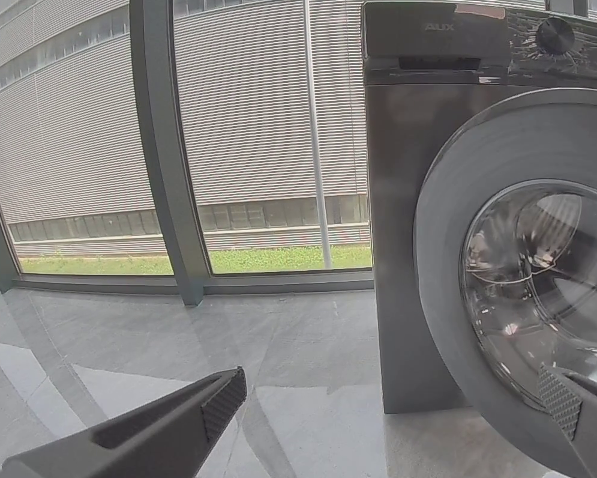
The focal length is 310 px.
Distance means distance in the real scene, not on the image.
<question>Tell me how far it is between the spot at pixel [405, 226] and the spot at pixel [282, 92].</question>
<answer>80.9 centimetres</answer>
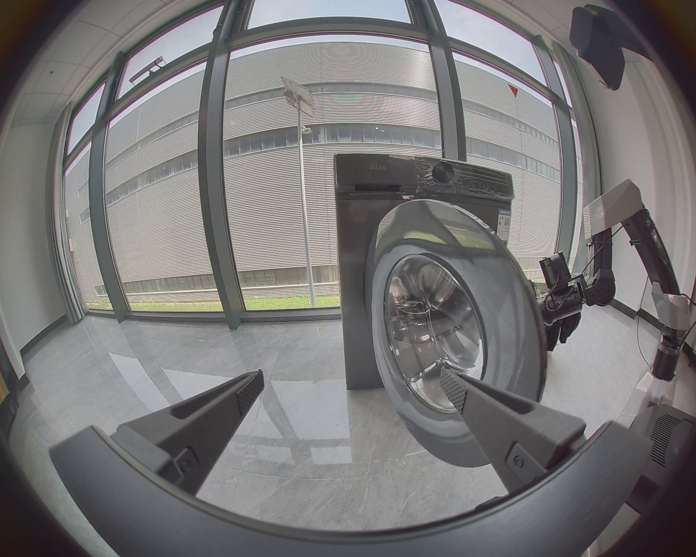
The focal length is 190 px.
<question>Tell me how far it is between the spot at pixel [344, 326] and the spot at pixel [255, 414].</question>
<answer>51.2 centimetres</answer>
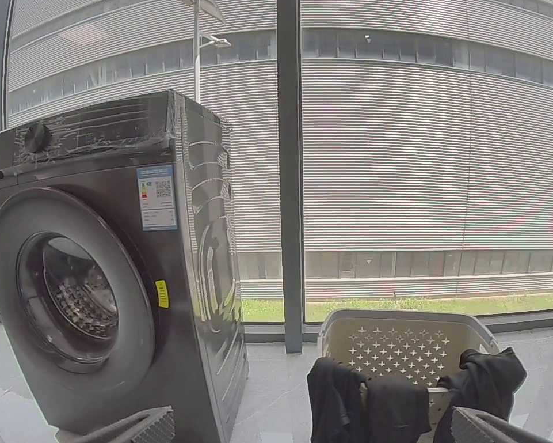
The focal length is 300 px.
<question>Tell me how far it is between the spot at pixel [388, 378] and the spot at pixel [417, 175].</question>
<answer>85.1 centimetres</answer>
